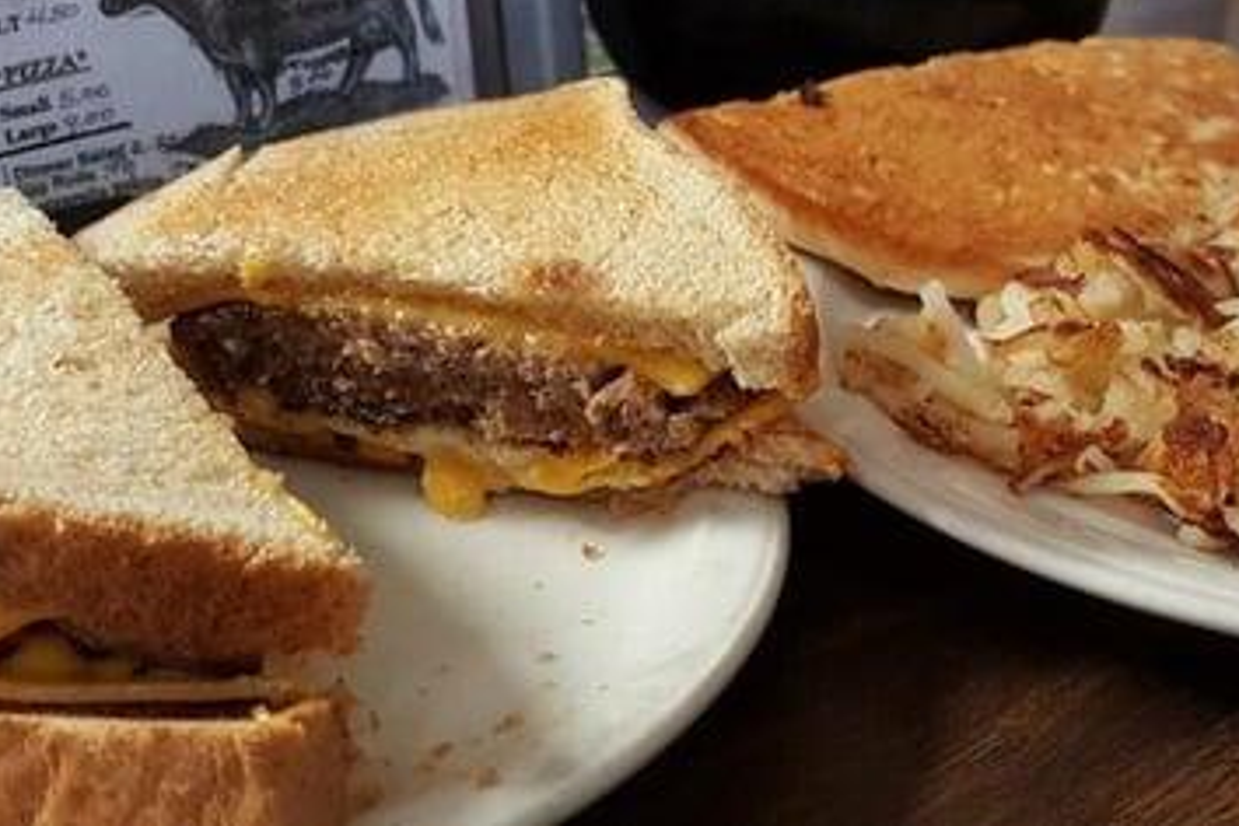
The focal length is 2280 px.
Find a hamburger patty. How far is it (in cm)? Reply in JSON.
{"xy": [439, 379], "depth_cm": 48.6}
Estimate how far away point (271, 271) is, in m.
0.488
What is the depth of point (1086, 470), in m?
0.464
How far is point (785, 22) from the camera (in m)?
0.644
